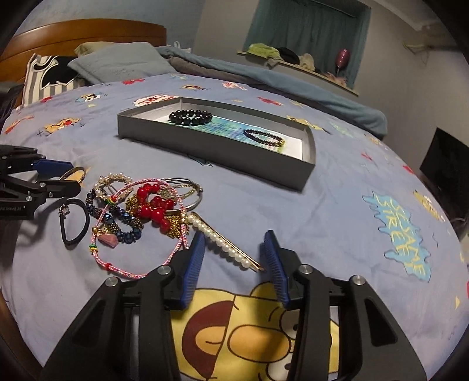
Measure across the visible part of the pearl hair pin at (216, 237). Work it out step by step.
Real size ≈ 6.2 cm
Edge pixels: (187, 214), (257, 270)
Size in the image = √((257 − 187)² + (270 − 214)²) = 90 px
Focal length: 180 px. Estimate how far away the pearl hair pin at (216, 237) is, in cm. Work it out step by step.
Depth = focal length × real size / size in the image = 180 × 6.2 / 90 = 12.4 cm
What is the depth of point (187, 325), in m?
0.078
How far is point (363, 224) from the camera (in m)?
0.168
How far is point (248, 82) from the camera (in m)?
1.045
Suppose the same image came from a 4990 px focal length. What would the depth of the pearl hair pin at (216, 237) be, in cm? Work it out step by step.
Depth = focal length × real size / size in the image = 4990 × 6.2 / 90 = 343.8 cm
